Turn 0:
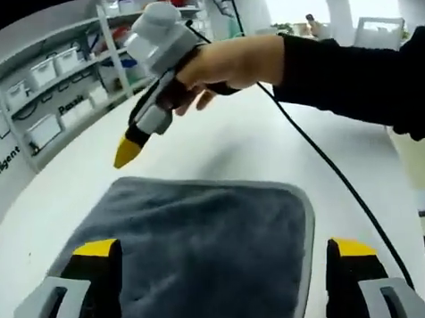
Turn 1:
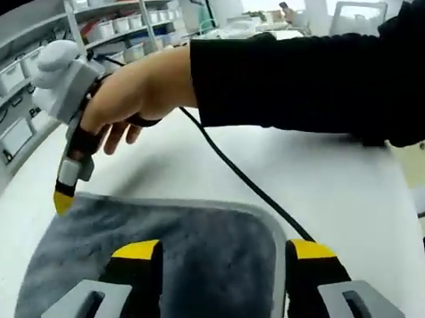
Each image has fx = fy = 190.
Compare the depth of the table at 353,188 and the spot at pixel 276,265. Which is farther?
table at 353,188
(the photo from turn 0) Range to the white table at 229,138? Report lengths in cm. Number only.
34.5
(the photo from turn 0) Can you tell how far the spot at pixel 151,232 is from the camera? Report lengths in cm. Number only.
21.3
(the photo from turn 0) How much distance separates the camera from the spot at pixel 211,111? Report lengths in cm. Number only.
47.4
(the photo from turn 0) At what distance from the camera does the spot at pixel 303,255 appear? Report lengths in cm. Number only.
14.4
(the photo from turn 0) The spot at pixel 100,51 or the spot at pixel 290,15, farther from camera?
spot at pixel 290,15
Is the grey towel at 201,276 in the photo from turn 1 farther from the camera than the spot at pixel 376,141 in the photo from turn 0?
No.
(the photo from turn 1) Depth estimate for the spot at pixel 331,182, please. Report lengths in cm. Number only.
16.0
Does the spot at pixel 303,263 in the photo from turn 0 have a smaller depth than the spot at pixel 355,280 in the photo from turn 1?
No.
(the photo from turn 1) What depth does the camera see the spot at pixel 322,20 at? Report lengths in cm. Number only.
248.2
